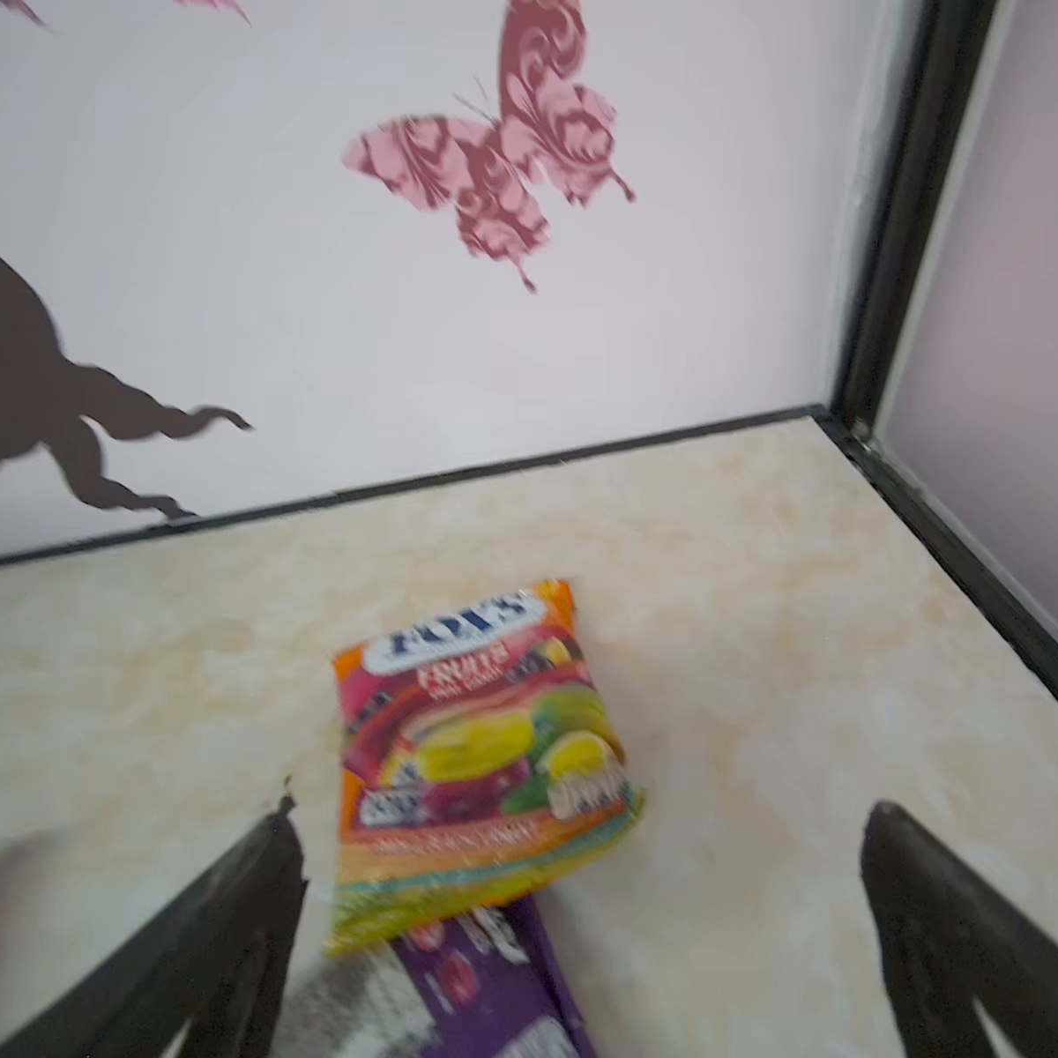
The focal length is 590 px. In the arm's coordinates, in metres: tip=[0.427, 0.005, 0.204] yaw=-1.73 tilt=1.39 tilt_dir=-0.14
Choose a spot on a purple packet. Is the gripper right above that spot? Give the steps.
Purple packet: at (476, 960)
Going straight down, the gripper lands: below the image
Offset right in the image ≈ -0.052 m
Offset up in the image ≈ 0.033 m
Image right, in the arm's axes = (cos(yaw), sin(yaw)) = (cos(-1.73), sin(-1.73)) = (-0.159, -0.987)
Image up, in the arm's axes = (-sin(yaw), cos(yaw)) = (0.987, -0.159)
Move = offset right * image right + offset up * image up = -0.052 * (-0.159, -0.987) + 0.033 * (0.987, -0.159) = (0.041, 0.046) m
New position = tip + move = (0.427, 0.005) + (0.041, 0.046) = (0.468, 0.051) m
Distance to move = sqrt(0.041^2 + 0.046^2) = 0.062 m
Lined up (within 0.02 m)? 0.062 >= 0.02, so no
